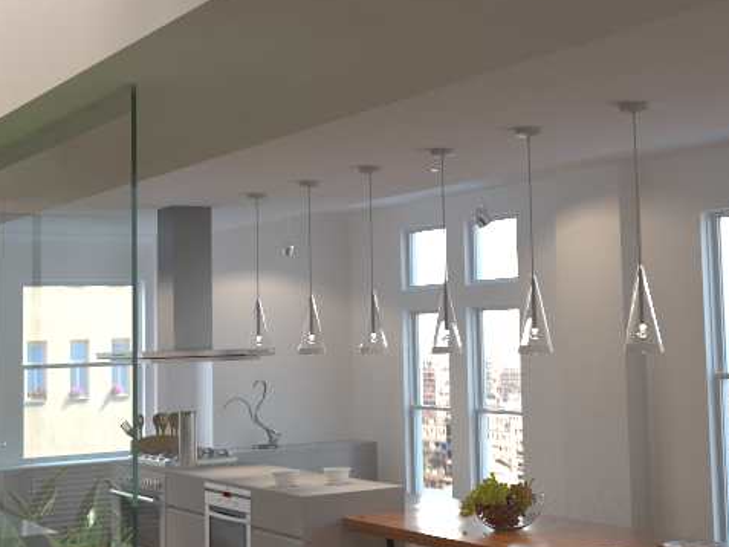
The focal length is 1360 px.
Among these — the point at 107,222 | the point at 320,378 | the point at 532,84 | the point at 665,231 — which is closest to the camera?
the point at 107,222

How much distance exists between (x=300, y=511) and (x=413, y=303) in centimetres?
430

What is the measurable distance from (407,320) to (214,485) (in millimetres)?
3637

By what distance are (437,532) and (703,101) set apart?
2434 mm

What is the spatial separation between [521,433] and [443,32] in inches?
290

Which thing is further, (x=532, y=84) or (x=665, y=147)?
(x=665, y=147)

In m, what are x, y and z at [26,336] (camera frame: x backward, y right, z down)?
(-4.14, -0.99, 0.18)

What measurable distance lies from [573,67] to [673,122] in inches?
56.1

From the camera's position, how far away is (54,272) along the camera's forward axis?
12.8ft

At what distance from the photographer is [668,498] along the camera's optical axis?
27.6 feet

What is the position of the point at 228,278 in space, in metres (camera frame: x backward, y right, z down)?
(-11.55, -1.13, 0.04)

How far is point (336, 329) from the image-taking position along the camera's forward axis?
12.0 m

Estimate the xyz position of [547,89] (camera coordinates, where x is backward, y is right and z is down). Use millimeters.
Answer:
(-4966, 680, -683)

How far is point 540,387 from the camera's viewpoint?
31.5 ft

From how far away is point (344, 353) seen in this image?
1204 cm

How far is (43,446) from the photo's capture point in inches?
156

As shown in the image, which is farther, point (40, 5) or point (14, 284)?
point (14, 284)

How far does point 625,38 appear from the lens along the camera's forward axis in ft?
13.5

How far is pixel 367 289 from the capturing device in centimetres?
1184

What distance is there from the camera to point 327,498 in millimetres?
7068

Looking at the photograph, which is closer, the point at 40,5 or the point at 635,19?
the point at 635,19

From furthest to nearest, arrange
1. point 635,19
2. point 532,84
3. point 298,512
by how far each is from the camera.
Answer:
1. point 298,512
2. point 532,84
3. point 635,19

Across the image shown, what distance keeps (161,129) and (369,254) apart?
25.4 ft
